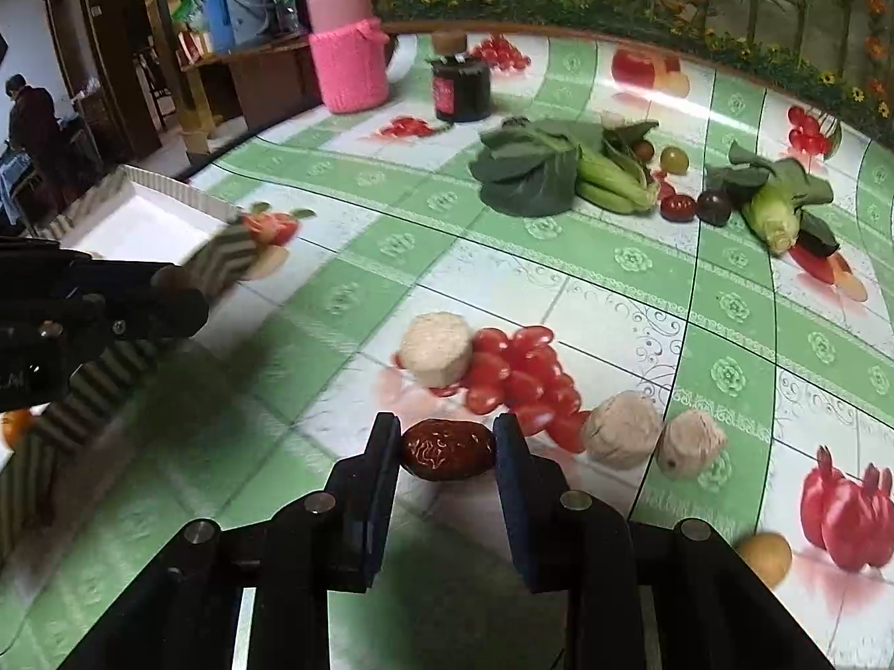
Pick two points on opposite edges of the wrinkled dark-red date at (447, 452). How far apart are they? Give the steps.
Actual size: about 1.8 cm
Opposite edges: (447, 419), (447, 481)
Size in pixels = 481 - 419 = 62 px
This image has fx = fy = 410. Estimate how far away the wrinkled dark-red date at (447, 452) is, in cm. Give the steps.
Depth = focal length * actual size / size in pixels = 410 * 1.8 / 62 = 11.9 cm
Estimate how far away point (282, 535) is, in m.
0.066
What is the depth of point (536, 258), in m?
0.220
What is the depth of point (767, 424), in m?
0.140
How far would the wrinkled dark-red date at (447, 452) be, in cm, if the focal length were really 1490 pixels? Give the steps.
Depth = focal length * actual size / size in pixels = 1490 * 1.8 / 62 = 43.3 cm
